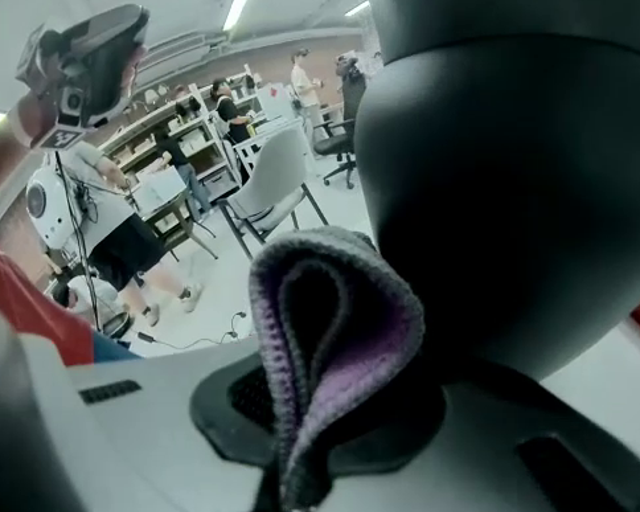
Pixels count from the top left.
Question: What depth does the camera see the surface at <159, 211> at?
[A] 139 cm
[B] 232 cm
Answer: [A] 139 cm

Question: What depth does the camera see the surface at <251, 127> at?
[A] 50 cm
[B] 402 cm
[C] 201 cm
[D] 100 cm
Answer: [C] 201 cm

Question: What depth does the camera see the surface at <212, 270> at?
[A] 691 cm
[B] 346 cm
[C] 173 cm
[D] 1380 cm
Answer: [C] 173 cm

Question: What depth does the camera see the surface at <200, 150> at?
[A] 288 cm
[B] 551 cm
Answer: [A] 288 cm

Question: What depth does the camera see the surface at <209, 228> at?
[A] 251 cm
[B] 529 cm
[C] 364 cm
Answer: [A] 251 cm

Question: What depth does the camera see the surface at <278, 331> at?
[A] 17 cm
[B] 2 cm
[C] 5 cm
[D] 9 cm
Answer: [D] 9 cm

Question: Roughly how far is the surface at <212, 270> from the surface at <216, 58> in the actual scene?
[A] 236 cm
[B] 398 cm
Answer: [B] 398 cm

